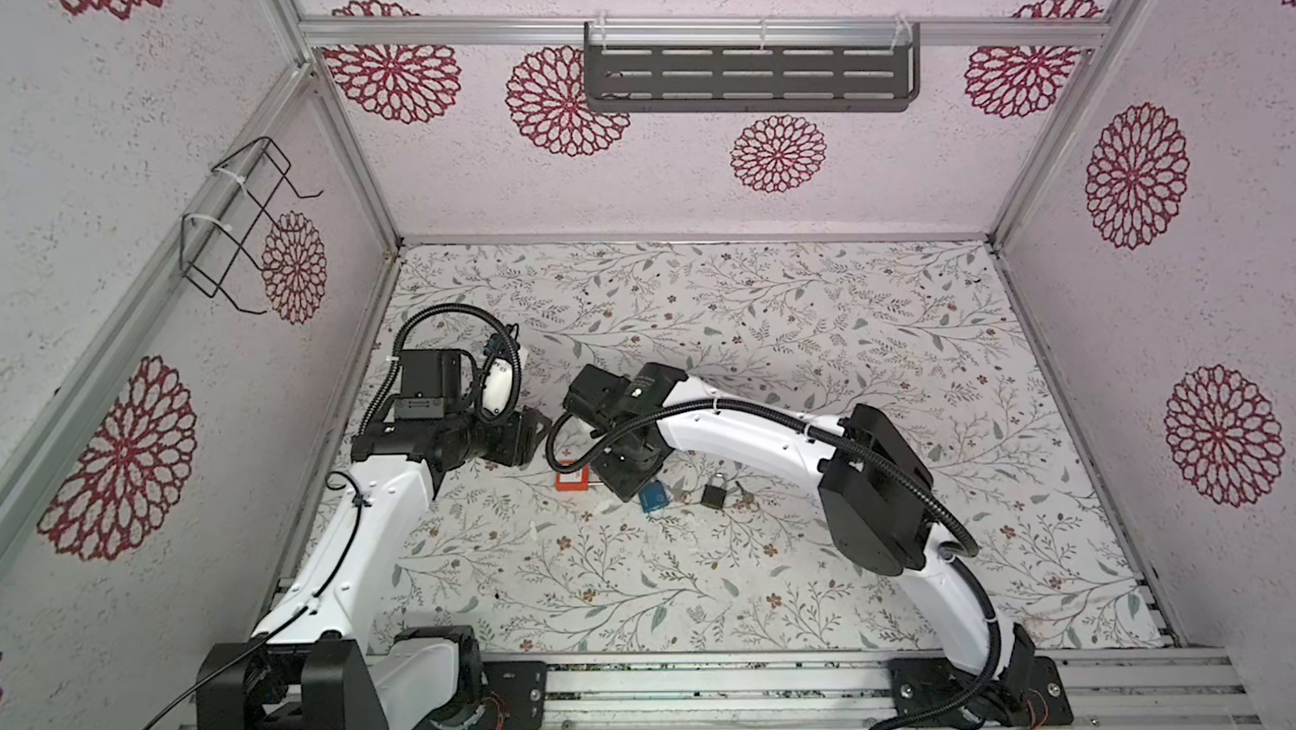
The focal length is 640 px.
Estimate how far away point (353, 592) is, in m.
0.45
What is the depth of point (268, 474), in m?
0.64
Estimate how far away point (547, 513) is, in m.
0.90
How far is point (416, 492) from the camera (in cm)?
56.1
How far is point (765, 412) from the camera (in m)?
0.59
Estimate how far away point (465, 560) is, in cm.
86.1
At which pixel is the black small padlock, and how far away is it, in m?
(715, 498), 0.915 m
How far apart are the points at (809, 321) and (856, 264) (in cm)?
17.1
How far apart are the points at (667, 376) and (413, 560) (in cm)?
47.5
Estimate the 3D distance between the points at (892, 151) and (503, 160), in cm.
69.1
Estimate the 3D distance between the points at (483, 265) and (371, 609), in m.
0.79
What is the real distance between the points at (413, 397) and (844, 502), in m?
0.42
